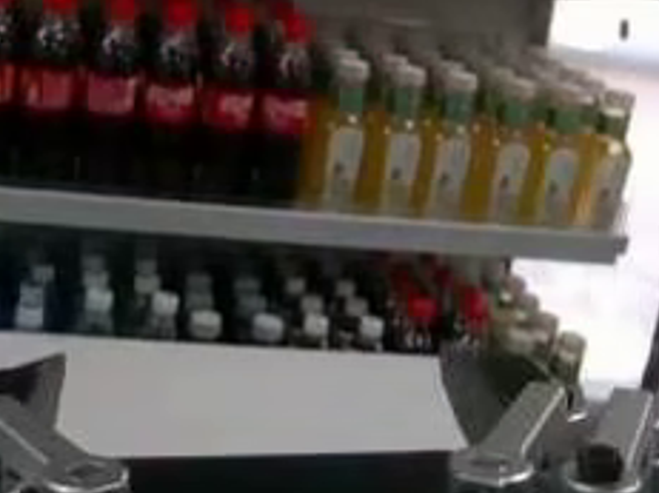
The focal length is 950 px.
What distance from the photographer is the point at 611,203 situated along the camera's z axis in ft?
4.22

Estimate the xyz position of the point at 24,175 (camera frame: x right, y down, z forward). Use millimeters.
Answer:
(-360, -84, 1082)

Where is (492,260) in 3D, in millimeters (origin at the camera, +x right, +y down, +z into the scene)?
(250, 19, 1522)

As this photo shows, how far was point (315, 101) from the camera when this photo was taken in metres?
1.18

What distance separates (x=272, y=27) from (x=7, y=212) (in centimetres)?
38.8

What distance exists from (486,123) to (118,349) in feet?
2.45

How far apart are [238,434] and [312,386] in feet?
0.27

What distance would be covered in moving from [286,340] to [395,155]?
27.2cm

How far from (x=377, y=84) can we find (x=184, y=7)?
0.856 ft

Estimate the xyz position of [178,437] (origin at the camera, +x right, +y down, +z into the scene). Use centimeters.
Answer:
(-8.1, 10.0, 50.5)

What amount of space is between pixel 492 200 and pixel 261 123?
1.045 feet

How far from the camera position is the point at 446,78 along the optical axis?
1179 millimetres

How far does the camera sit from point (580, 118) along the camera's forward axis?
4.064 feet

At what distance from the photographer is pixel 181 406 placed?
53.7cm

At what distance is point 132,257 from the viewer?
127.8cm

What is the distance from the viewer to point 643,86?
1.84m

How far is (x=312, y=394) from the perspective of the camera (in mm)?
578

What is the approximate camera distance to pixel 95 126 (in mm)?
1081
